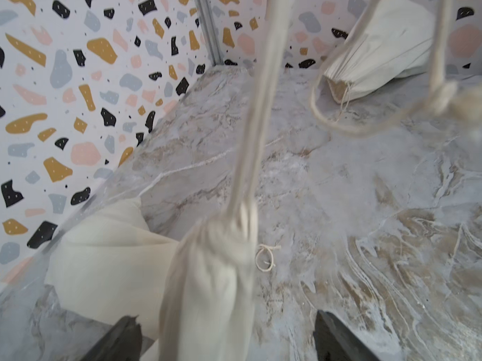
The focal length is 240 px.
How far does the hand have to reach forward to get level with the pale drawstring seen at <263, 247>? 8.6 inches
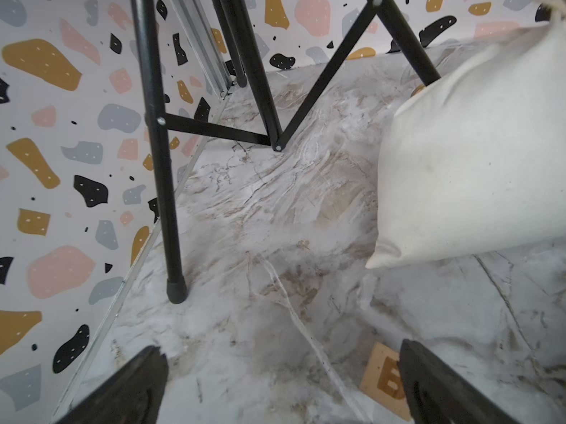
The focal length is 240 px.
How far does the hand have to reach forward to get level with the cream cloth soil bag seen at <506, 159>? 2.6 inches
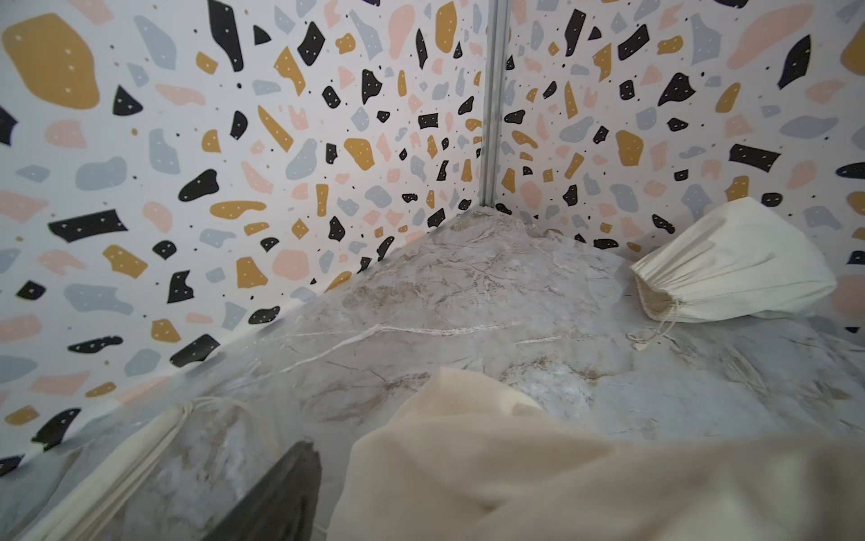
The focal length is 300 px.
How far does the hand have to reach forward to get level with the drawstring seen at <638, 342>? 10.4 inches
